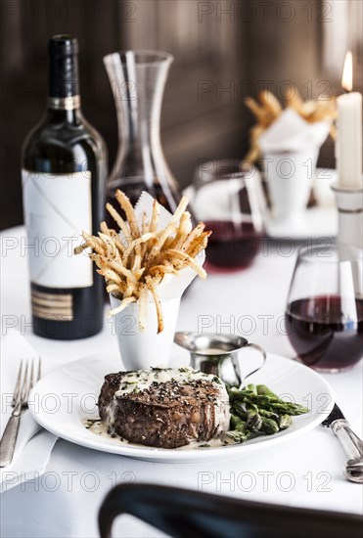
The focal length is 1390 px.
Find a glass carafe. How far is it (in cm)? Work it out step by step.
Pixel: (141, 125)
Opposite edges: (135, 51), (137, 200)
Span in pixels = √((137 − 135)² + (200 − 51)²) = 149 px
Real span ≈ 16.2 cm
Distance = focal length × real span / span in pixels = 1390 × 16.2 / 149 = 151.1 cm
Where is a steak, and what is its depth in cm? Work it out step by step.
Pixel: (164, 406)
Opposite edges: (98, 403), (228, 410)
Span in pixels = √((228 − 98)² + (410 − 403)²) = 130 px
Real span ≈ 10.7 cm
Distance = focal length × real span / span in pixels = 1390 × 10.7 / 130 = 114.4 cm
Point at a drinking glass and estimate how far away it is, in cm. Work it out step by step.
Pixel: (229, 211)
Opposite edges: (222, 160), (237, 268)
Span in pixels = √((237 − 222)² + (268 − 160)²) = 109 px
Real span ≈ 12.6 cm
Distance = focal length × real span / span in pixels = 1390 × 12.6 / 109 = 160.7 cm
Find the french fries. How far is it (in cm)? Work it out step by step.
Pixel: (144, 253)
Opposite edges: (105, 278), (202, 222)
Span in pixels = √((202 − 105)² + (278 − 222)²) = 112 px
Real span ≈ 9.9 cm
Distance = focal length × real span / span in pixels = 1390 × 9.9 / 112 = 122.9 cm
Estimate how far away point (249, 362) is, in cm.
131.3
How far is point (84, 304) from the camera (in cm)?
141.6
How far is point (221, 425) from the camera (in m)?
1.145
